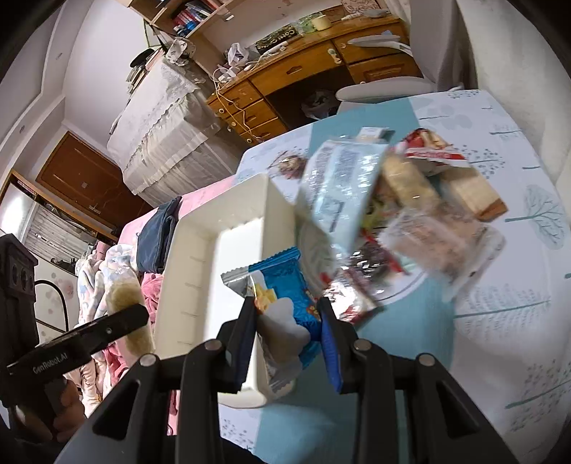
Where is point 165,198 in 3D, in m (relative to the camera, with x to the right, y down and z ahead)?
(-1.223, -0.357, 2.009)

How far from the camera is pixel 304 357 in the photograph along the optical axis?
0.328ft

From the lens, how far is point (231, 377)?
0.061 meters

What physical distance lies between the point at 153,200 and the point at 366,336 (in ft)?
8.112

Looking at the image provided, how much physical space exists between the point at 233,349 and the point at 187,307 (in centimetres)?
36.6

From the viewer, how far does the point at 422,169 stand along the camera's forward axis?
0.760 feet

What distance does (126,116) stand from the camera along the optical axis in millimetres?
1373

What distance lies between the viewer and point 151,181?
5.885 ft

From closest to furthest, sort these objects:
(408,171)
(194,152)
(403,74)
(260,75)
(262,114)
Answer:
(408,171) < (403,74) < (260,75) < (262,114) < (194,152)

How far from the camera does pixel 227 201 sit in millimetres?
380

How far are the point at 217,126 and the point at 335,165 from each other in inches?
52.68

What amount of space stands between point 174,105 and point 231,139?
1.616 ft

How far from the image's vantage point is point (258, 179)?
1.096 feet

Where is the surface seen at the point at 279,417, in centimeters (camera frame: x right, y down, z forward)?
(-0.9, 24.7, 21.8)

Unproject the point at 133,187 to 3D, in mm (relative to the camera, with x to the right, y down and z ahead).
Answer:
(-1677, -520, 1985)

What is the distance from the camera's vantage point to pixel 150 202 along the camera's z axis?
7.091 ft

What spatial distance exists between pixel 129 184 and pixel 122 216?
41.31 inches

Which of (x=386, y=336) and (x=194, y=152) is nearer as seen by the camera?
(x=386, y=336)

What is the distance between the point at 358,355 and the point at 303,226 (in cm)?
28.8

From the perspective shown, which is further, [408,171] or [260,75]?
[260,75]

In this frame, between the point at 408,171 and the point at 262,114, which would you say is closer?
the point at 408,171

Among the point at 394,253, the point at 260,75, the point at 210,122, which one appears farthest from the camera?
the point at 210,122

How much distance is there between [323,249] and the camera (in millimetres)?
310
